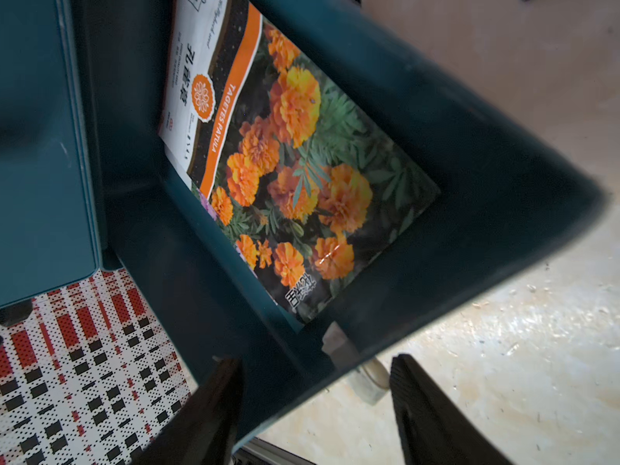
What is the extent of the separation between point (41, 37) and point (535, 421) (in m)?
0.299

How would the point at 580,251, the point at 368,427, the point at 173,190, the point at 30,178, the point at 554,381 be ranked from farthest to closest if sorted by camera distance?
the point at 368,427 > the point at 173,190 > the point at 554,381 > the point at 580,251 > the point at 30,178

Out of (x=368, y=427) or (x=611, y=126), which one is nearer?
(x=611, y=126)

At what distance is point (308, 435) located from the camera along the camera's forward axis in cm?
34.3

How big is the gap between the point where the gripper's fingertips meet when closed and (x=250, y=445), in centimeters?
49.6

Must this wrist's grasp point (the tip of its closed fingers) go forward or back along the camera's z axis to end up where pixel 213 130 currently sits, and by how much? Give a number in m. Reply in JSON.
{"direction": "forward", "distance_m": 0.058}

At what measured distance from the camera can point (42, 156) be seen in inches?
4.24

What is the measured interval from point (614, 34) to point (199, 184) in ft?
0.718

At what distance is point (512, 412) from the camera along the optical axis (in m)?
0.171

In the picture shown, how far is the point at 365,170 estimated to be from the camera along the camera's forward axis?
0.360ft

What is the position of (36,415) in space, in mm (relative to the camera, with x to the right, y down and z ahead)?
(-548, 342, 532)

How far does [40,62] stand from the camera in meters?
0.091

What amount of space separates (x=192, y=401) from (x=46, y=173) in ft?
0.372

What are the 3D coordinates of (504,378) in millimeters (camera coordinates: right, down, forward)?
(127, 89, 170)

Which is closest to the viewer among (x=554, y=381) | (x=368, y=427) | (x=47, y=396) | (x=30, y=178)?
(x=30, y=178)

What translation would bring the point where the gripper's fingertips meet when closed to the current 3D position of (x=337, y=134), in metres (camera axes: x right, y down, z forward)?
(0.010, -0.089, 0.016)

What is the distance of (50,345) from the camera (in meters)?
0.572

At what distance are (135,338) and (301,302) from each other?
71.6 centimetres

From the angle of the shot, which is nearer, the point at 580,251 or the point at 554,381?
the point at 580,251

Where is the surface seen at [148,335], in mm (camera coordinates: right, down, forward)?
(-423, 253, 692)

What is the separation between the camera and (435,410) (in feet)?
0.220

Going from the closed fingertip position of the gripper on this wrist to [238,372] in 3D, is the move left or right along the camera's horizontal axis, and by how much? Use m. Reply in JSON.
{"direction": "left", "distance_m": 0.027}

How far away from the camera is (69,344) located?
1.942 ft

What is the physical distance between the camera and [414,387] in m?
0.075

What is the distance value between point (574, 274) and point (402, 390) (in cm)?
12.2

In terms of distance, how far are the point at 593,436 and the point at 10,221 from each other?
315 mm

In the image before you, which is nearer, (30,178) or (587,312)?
(30,178)
